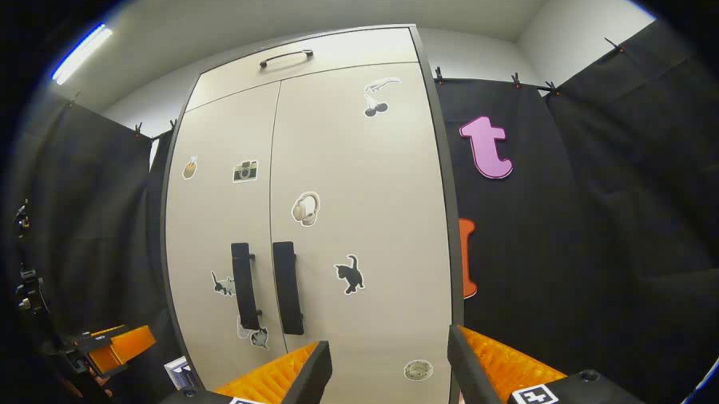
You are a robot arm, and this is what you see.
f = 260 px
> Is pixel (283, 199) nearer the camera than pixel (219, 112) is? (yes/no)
Yes.
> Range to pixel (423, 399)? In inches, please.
10.6 inches.
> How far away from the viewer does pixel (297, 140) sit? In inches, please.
15.0 inches.
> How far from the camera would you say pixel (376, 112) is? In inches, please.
14.8 inches.
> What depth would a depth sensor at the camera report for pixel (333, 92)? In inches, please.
15.7 inches.
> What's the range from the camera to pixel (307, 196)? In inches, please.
14.0 inches.
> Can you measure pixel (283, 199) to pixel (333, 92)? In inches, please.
8.6 inches.
